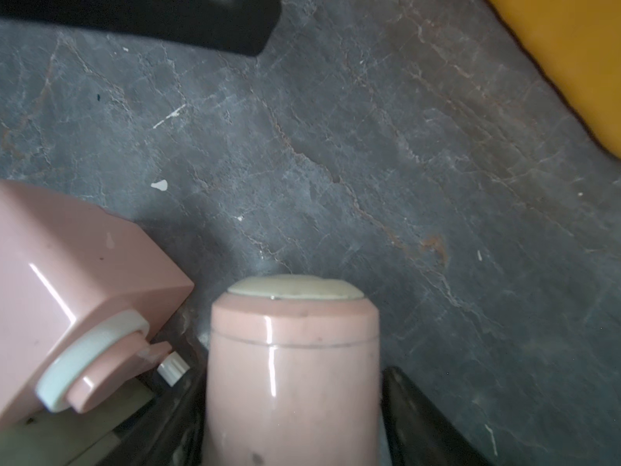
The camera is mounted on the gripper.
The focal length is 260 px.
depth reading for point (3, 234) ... 7.5 centimetres
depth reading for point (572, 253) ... 16.2 centimetres
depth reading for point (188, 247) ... 15.5 centimetres
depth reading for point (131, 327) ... 9.0 centimetres
